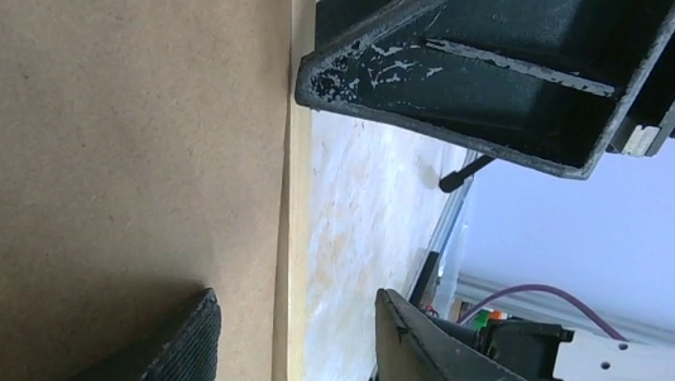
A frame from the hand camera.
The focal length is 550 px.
Which is nearest the camera out of the rail @ (296,206) and pixel (105,95)?
A) pixel (105,95)
B) the rail @ (296,206)
A
Which is nearest the camera out of the board @ (3,117) and pixel (463,235)?
A) the board @ (3,117)
B) pixel (463,235)
A
Which is nearest the camera out of pixel (659,283) and pixel (655,29)?
A) pixel (655,29)
B) pixel (659,283)
A
Which is nearest the camera out of pixel (211,297) and pixel (23,220)?
A) pixel (211,297)
B) pixel (23,220)
B
Work out how far pixel (218,178) is from the camera's viewpoint.
A) 45 centimetres
B) 14 centimetres
C) 25 centimetres
D) 8 centimetres
B
Distance, the board @ (3,117) to the rail @ (296,206)?
A) 7 centimetres
B) 4 centimetres
C) 12 centimetres
C
